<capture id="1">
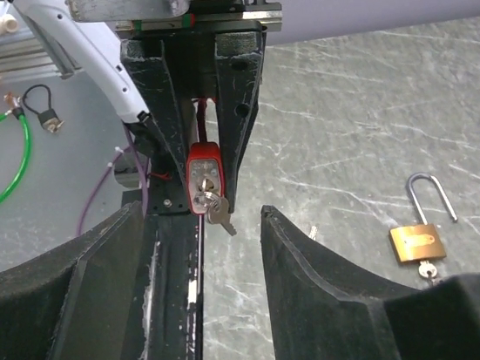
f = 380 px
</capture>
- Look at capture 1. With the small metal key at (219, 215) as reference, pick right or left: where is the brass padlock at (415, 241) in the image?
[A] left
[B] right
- B
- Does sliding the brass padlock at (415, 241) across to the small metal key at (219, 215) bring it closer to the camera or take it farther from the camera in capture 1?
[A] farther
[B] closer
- B
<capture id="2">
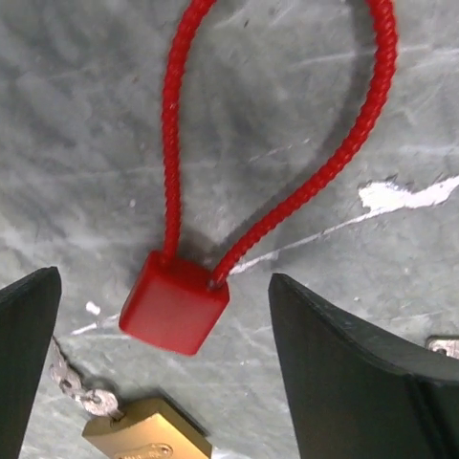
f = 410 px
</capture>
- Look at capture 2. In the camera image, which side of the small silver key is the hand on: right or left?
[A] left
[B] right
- A
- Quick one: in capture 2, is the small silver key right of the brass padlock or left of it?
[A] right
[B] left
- A
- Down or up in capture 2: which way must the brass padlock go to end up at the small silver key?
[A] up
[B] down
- A
